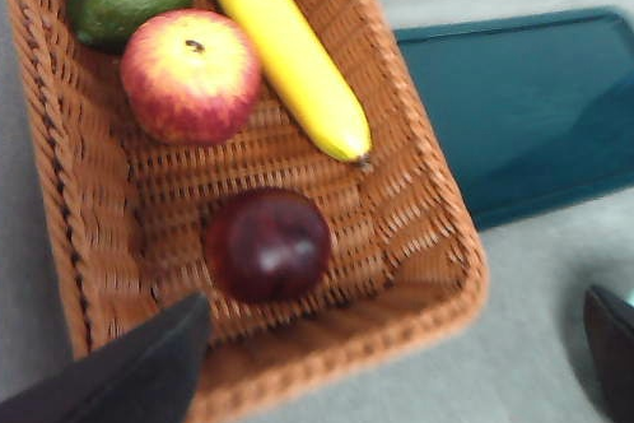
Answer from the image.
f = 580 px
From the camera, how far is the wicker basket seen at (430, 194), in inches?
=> 12.9 in.
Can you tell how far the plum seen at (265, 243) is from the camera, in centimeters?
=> 27.2 cm.
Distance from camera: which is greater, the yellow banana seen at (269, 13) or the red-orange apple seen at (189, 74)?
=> The yellow banana.
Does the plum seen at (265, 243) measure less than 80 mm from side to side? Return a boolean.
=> True
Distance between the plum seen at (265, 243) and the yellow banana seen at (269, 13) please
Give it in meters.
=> 0.145 m.
